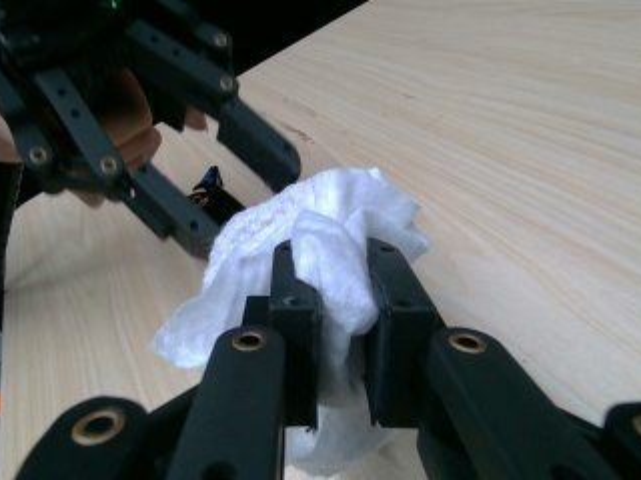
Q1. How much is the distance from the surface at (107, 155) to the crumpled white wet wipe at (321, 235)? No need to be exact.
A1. ~10 cm

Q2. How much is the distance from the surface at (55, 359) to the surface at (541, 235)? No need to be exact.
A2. ~28 cm

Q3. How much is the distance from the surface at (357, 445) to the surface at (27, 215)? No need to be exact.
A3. ~44 cm

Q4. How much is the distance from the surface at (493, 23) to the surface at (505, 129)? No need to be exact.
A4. ~16 cm

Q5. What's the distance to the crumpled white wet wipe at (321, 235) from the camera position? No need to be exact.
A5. ~9 cm

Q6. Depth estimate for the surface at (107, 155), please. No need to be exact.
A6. ~14 cm

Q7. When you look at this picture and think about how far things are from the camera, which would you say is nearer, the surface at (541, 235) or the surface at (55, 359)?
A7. The surface at (541, 235)

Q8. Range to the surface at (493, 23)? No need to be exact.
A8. ~39 cm

